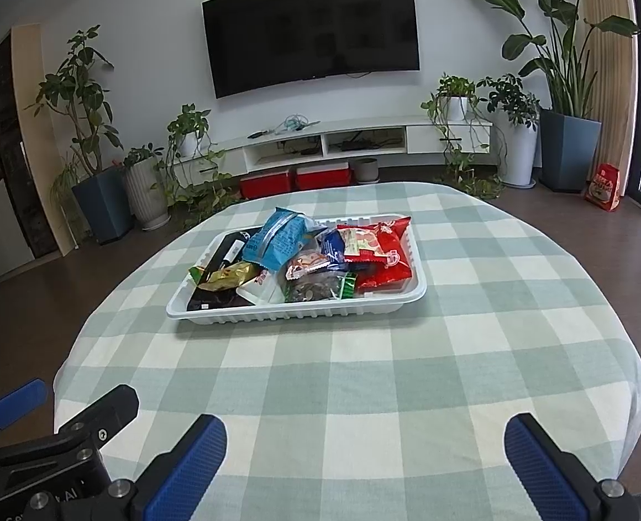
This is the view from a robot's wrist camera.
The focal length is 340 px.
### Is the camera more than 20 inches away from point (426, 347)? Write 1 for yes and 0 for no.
0

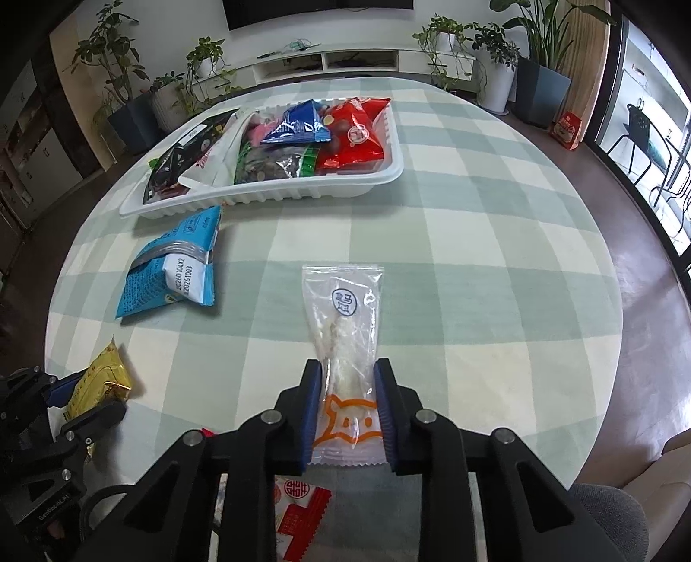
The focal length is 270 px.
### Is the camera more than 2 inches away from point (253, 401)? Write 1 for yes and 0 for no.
1

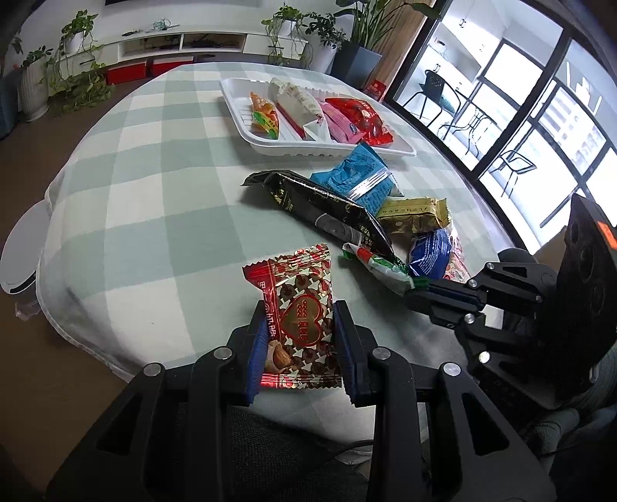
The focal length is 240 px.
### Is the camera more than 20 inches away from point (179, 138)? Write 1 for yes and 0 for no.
0

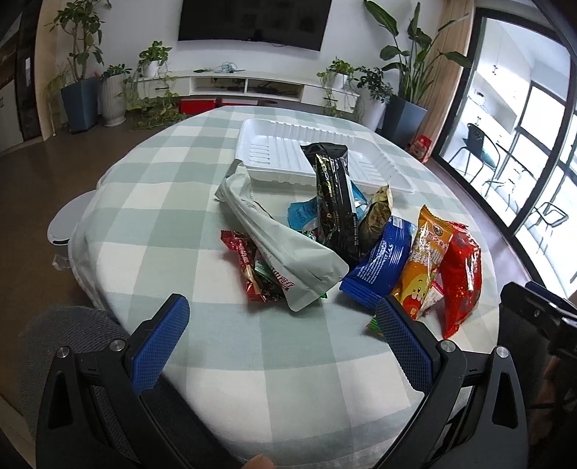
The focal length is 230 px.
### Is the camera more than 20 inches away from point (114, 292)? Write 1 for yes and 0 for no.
0

